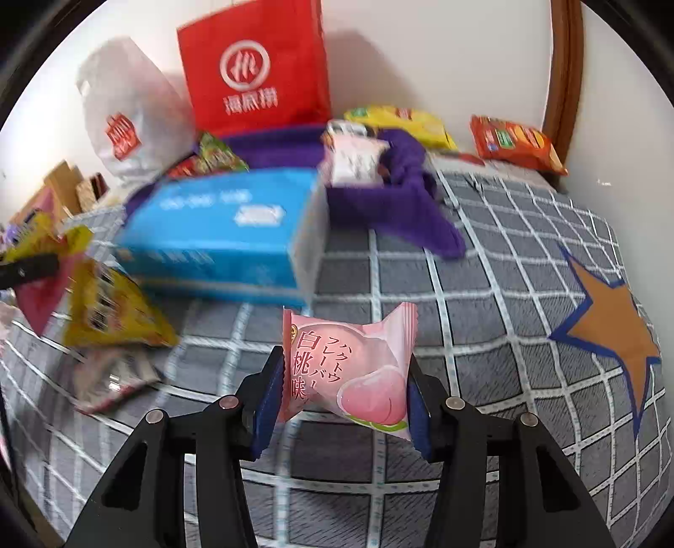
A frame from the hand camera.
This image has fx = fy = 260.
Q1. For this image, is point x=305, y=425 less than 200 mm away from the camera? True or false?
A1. true

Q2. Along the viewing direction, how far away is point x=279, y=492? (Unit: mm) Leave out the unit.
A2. 88

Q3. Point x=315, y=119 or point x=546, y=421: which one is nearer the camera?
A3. point x=546, y=421

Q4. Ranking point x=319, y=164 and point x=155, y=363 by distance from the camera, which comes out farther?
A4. point x=319, y=164

